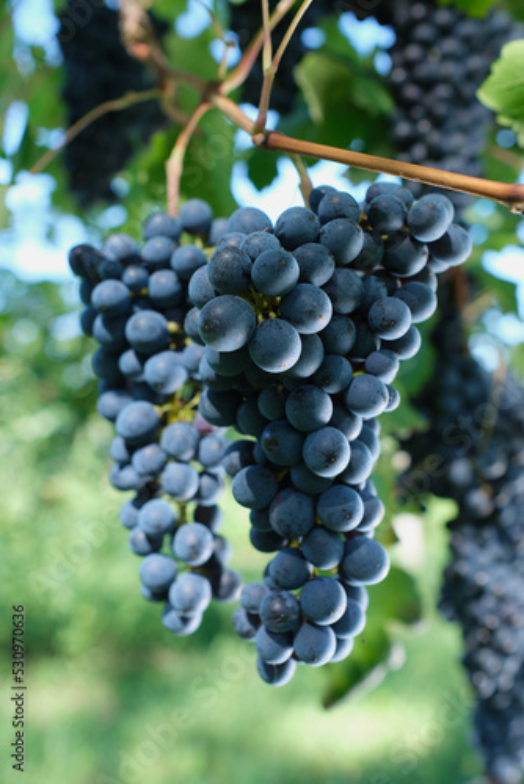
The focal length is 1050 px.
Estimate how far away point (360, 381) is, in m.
0.28
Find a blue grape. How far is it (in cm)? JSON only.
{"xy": [226, 323], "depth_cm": 25.8}
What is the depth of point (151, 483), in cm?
32.9
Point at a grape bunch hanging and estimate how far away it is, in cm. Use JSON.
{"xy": [272, 386], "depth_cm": 28.2}
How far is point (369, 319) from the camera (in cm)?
28.0
